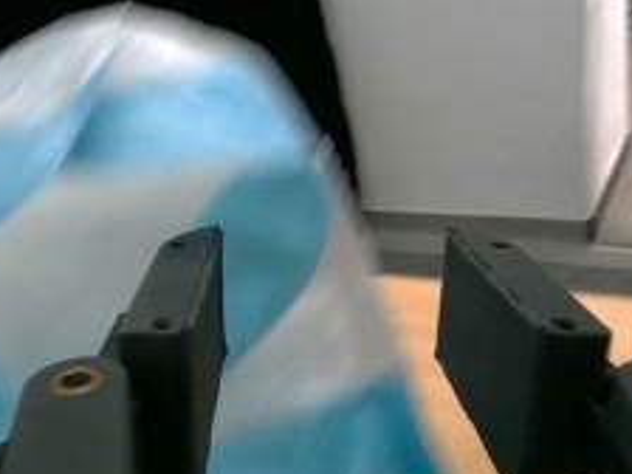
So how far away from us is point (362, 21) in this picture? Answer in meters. Roughly 1.921 meters from the viewpoint.
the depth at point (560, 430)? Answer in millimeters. Roughly 81 millimeters.
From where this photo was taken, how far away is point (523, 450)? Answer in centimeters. 8.3 centimeters, roughly.
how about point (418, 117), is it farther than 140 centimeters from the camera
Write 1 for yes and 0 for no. 1
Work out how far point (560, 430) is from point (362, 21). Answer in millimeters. It comes to 1971 millimeters.
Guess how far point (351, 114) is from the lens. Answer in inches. It's roughly 82.1 inches from the lens.
